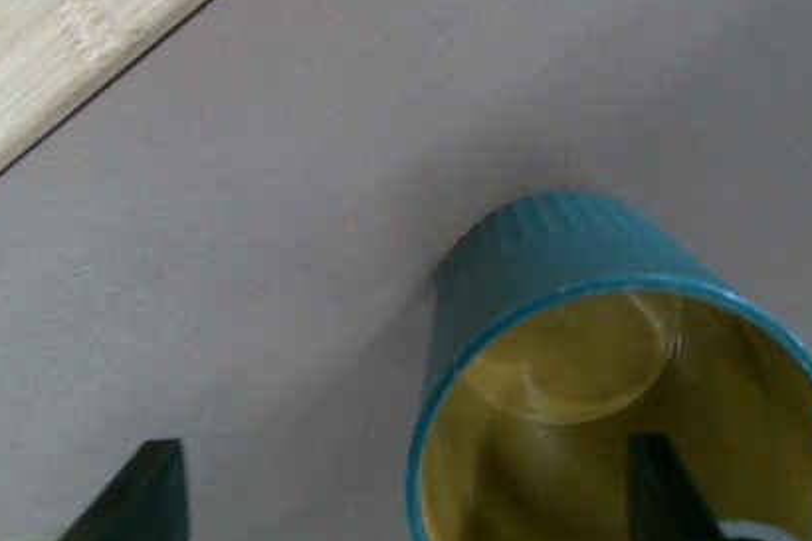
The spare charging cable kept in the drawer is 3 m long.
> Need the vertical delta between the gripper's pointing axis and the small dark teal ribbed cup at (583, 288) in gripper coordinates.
1.6 inches up
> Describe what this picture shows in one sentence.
A teal cup with a mustard-yellow inside is on a plain grey surface, with dark gripper fingers at the bottom edge and the corner of a pale wooden object at the top left.
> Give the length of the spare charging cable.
3 m
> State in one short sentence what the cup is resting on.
The cup is resting on a grey surface.
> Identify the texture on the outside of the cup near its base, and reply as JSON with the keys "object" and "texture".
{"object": "cup", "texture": "ribbed"}
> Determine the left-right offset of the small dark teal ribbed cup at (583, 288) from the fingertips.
1.3 inches to the right
